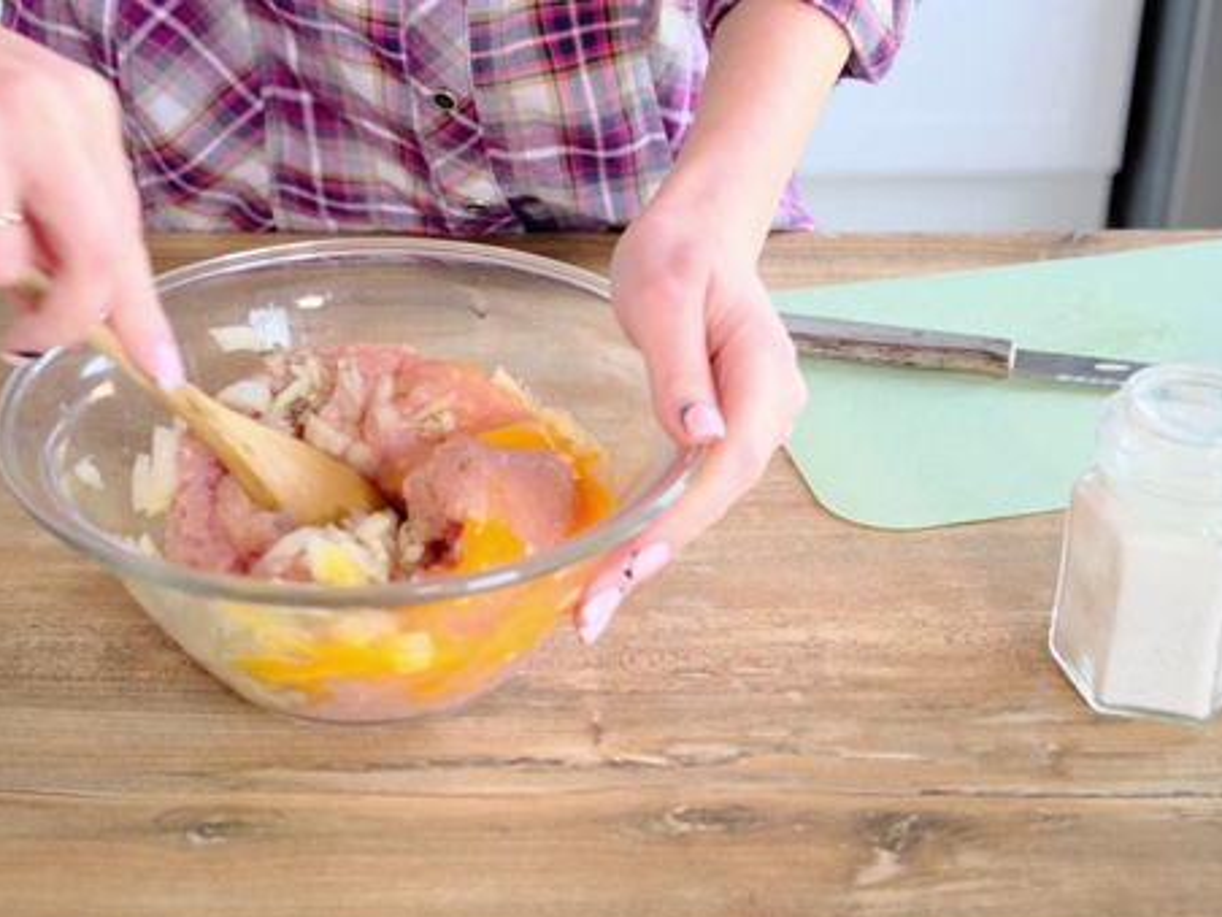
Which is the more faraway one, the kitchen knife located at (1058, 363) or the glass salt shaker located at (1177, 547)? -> The kitchen knife
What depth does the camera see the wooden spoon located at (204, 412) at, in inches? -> 34.5 inches
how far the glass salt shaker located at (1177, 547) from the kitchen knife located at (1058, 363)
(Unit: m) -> 0.226 meters
